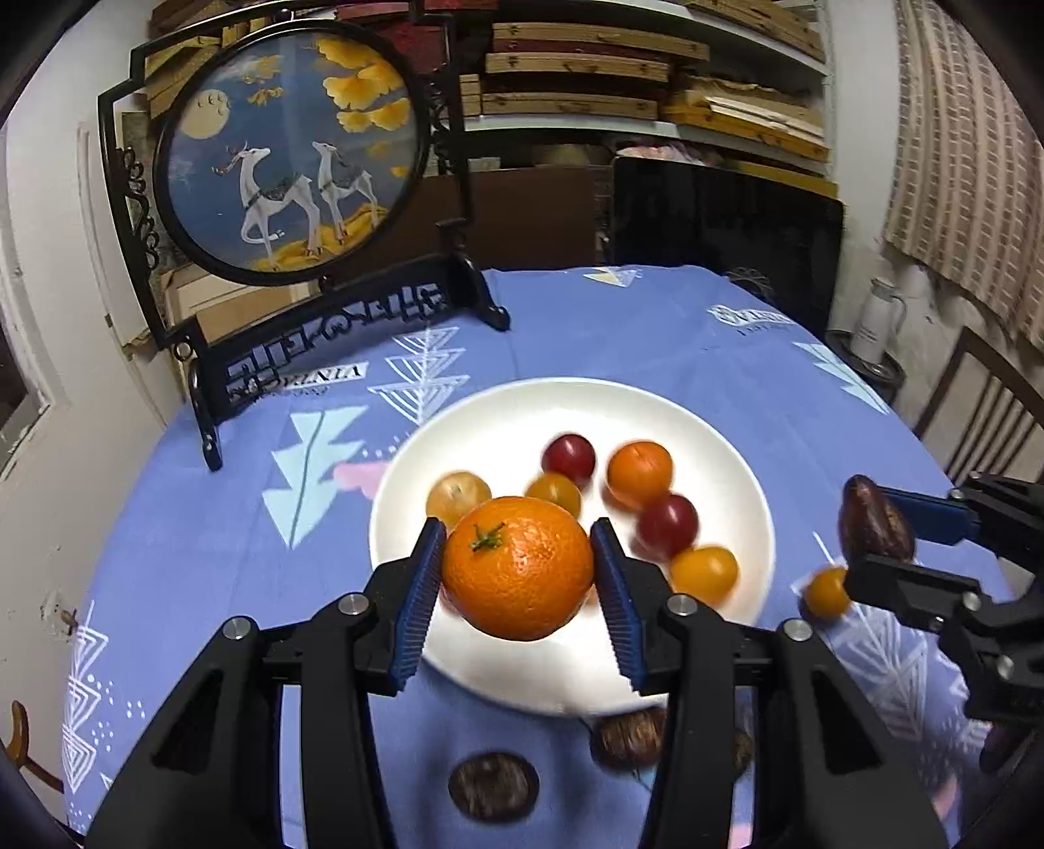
<question>In terms of width, is the orange fruit located at (516, 561) larger than 3 cm? True or false?</question>
<answer>true</answer>
<question>Hey, the place where the white plate located at (494, 434) is: how would the orange fruit located at (516, 561) have to move to get there, in the camera's left/right, up/down and forward/back?</question>
<answer>left by 1.7 cm / up by 2.9 cm / forward by 21.8 cm</answer>
<question>From where the camera sits, is the orange fruit located at (516, 561) closer or farther than the dark fruit located at (571, 455)?</question>
<answer>closer</answer>
